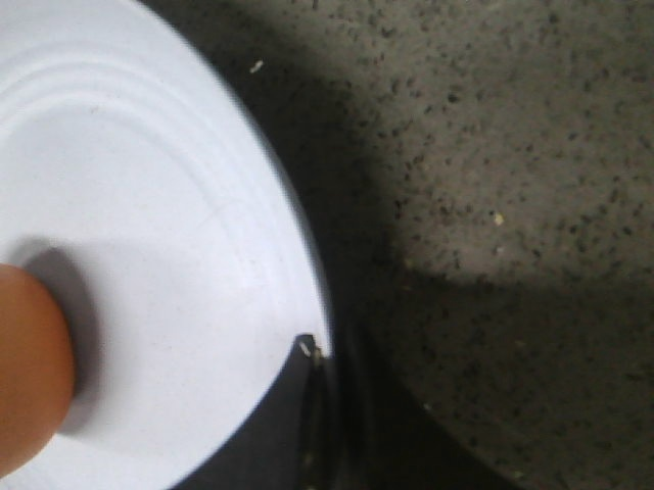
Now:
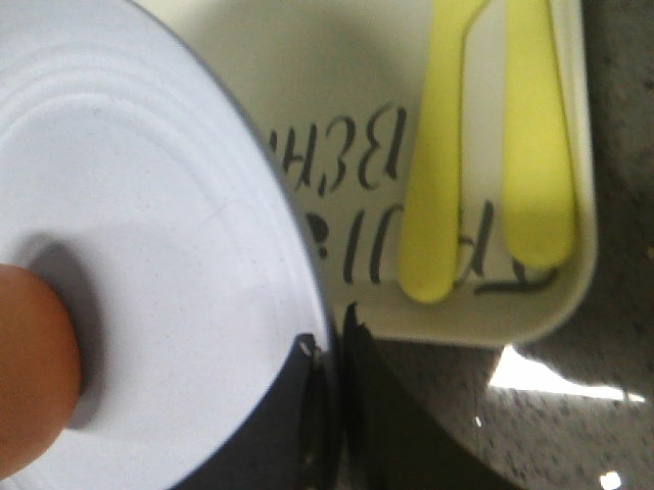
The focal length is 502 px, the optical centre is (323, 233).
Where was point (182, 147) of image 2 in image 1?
moved
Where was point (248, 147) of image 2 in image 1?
moved
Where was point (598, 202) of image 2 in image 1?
out of view
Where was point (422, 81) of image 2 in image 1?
out of view
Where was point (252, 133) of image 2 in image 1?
moved
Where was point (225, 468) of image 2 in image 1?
on the gripper
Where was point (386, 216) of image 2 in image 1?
out of view
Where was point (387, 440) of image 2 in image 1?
on the gripper
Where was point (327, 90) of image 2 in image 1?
out of view
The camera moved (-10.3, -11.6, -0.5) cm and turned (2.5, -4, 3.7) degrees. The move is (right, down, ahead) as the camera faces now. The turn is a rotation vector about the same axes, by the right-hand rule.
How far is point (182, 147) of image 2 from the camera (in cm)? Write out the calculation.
Match in image 1: it moved, so can't triangulate
Depth by eye ≈ 13.8 cm
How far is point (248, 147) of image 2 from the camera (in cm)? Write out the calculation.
Match in image 1: it moved, so can't triangulate
Depth by eye ≈ 10.5 cm
